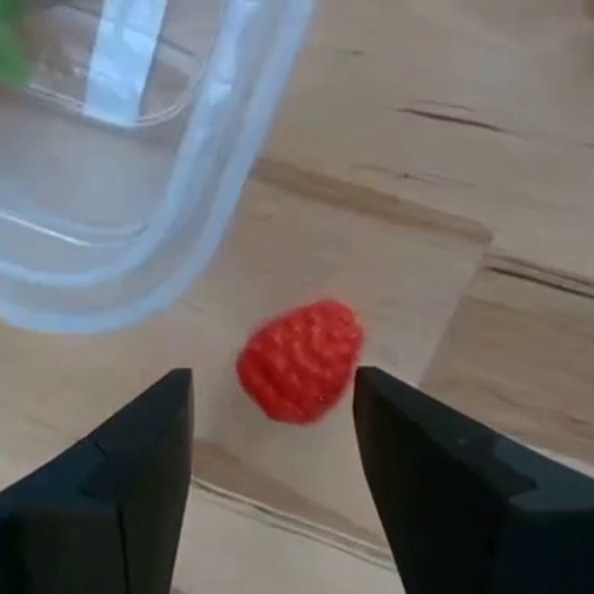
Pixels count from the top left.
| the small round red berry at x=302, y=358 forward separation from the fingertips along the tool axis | 1.4 centimetres. |
